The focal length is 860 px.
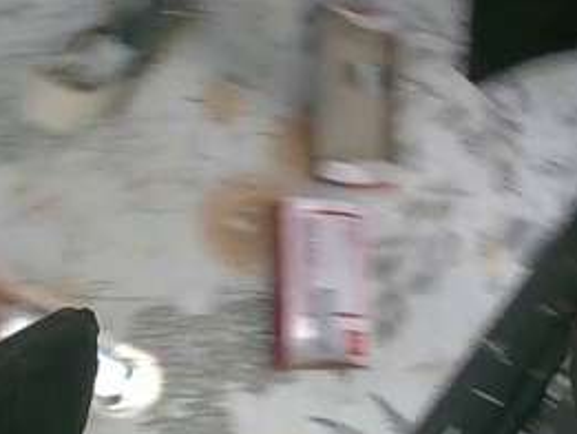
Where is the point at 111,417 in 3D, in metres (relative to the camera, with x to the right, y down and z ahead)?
(-0.066, 0.075, 0.327)

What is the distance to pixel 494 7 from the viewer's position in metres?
0.259

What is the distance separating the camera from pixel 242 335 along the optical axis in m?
0.347

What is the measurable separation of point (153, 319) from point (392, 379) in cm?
10.2

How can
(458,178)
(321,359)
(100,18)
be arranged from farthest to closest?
1. (458,178)
2. (100,18)
3. (321,359)

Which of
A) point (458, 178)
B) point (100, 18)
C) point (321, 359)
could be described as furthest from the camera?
point (458, 178)

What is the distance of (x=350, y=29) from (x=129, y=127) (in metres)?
0.111

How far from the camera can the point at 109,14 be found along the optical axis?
1.201ft

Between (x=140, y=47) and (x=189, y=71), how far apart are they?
2.8 cm

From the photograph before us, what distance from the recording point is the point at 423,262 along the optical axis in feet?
1.232

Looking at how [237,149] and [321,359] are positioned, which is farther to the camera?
[237,149]

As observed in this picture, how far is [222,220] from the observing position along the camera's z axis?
1.171 feet

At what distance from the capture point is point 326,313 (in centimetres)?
33.9

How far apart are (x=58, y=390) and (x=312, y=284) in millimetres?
213

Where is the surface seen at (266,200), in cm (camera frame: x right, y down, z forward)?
(-0.9, -0.7, 36.4)

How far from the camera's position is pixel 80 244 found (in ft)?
1.116

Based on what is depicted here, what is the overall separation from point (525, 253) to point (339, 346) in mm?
109

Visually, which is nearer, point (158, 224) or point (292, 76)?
point (158, 224)

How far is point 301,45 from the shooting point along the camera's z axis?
38.7cm

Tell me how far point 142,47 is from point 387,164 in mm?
116

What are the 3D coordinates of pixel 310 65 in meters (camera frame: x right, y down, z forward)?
(0.010, -0.068, 0.385)

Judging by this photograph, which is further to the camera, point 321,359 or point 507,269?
point 507,269

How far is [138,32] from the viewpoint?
349 millimetres
